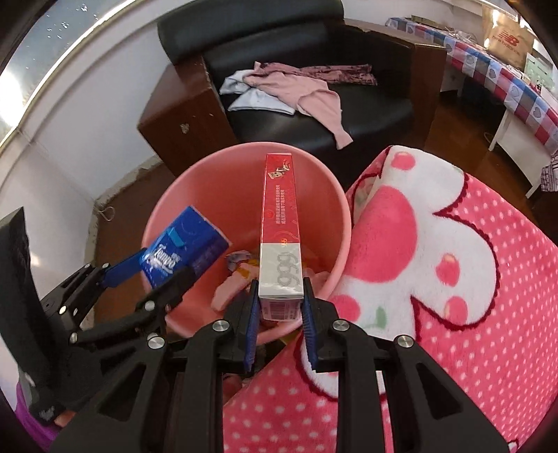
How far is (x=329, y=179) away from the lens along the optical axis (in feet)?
0.647

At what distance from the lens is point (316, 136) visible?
49.4 cm

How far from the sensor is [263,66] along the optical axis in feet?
2.058

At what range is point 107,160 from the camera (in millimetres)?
979

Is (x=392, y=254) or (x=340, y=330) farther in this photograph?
(x=392, y=254)

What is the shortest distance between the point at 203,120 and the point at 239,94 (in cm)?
32.2

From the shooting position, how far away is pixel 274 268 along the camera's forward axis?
11.3cm

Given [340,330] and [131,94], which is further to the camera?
[131,94]

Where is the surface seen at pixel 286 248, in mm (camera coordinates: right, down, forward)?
(3, 11, 121)

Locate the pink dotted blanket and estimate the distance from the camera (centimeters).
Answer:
(453,279), 15.4 centimeters

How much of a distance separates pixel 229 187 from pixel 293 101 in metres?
0.371

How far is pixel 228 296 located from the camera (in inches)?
11.36

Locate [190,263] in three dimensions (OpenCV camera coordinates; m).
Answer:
(-0.069, 0.026, 0.153)

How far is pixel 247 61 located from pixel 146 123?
1.782ft

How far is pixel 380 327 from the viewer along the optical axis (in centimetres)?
15.7

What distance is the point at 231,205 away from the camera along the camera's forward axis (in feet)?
1.011

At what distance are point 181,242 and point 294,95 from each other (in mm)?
529

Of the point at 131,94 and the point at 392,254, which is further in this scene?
the point at 131,94
